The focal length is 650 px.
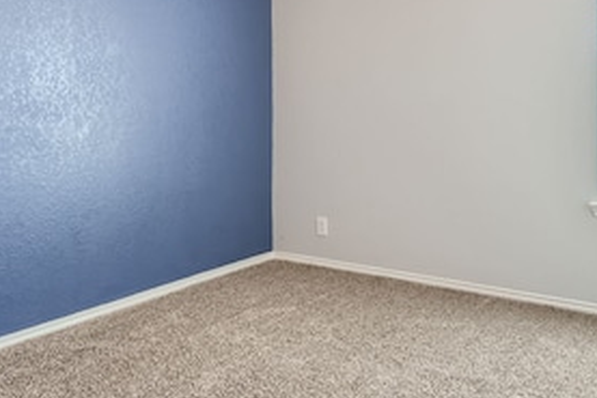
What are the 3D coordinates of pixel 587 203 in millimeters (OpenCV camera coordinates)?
(1426, 12, 3239)

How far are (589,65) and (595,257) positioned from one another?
94 centimetres

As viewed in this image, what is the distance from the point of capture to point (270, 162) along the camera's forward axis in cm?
438

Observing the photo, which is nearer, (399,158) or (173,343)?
(173,343)

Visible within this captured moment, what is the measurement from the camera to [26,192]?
2993 millimetres

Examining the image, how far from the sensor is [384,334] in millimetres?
3040

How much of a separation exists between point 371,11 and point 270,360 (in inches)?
83.8

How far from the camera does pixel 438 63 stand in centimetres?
360

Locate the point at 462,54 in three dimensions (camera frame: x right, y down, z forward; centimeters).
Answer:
(90, -80, 351)

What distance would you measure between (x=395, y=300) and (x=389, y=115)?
1070mm

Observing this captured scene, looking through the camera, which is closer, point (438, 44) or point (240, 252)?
point (438, 44)

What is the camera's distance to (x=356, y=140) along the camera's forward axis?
4.00 metres

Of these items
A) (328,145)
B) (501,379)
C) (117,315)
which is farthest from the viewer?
(328,145)

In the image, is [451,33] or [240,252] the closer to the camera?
[451,33]

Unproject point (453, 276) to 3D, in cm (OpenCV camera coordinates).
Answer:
(87, 42, 374)

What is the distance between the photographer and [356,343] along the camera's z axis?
2.94 m

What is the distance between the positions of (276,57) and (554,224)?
2.02 meters

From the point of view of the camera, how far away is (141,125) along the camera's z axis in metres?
3.49

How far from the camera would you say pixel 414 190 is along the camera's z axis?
3.81 m

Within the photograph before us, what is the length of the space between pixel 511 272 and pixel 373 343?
102 cm

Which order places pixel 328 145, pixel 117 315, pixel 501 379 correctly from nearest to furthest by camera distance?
pixel 501 379, pixel 117 315, pixel 328 145

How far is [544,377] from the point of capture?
2581 mm

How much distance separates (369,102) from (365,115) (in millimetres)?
84
